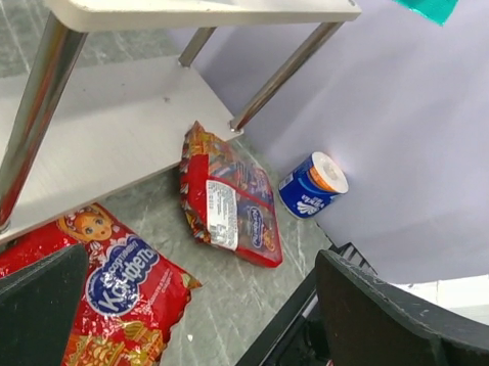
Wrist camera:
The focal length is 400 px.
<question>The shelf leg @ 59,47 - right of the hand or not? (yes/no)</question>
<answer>No</answer>
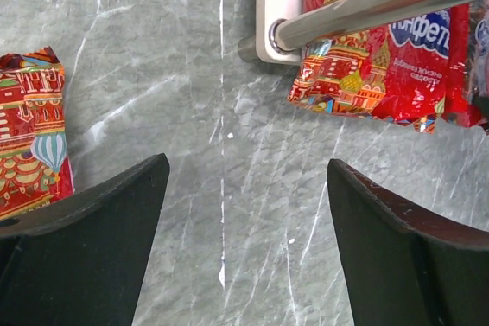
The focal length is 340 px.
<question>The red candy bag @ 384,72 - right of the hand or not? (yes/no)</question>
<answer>Yes</answer>
